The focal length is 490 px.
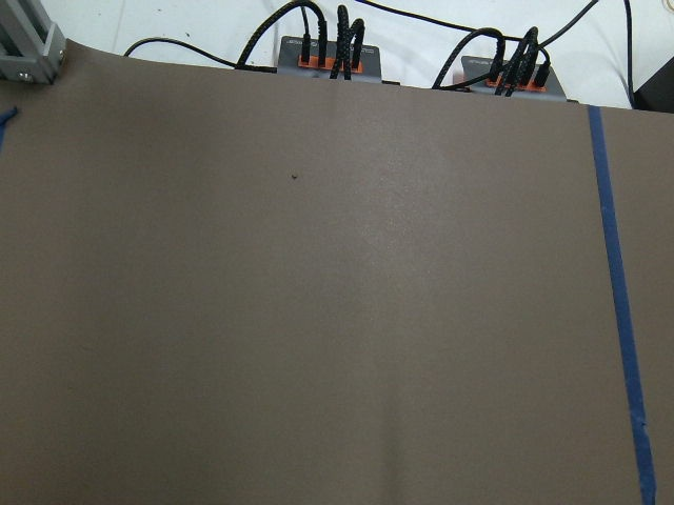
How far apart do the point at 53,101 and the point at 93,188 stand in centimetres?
7.0

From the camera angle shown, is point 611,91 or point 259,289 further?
point 611,91

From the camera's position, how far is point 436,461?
270 mm

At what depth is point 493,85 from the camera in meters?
0.45

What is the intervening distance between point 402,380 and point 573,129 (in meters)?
0.22

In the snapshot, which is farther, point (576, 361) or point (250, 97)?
point (250, 97)

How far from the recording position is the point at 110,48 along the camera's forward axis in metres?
0.46

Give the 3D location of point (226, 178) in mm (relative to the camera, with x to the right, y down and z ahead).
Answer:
(-72, -47, 313)

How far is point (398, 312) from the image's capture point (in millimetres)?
296

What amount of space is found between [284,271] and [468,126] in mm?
168

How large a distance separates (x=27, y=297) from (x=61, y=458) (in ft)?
0.30

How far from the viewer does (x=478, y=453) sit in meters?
0.27

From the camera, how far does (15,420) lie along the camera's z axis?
25.3 cm

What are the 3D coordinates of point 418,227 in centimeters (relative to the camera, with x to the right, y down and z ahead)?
(5.2, -1.5, 31.6)

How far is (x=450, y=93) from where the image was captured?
13.97 inches

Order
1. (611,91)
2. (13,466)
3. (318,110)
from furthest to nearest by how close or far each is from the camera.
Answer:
(611,91) > (318,110) > (13,466)

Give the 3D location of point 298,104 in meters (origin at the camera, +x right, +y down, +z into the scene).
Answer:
(-0.028, -0.101, 0.337)

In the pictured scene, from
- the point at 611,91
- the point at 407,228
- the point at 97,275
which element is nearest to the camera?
the point at 97,275

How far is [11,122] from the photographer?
1.008 ft

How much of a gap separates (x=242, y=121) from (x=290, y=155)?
4.0 centimetres

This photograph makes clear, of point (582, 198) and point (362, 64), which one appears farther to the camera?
point (362, 64)

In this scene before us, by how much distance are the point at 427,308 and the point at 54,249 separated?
0.22 meters

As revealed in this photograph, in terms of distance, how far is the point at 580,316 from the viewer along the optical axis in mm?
309
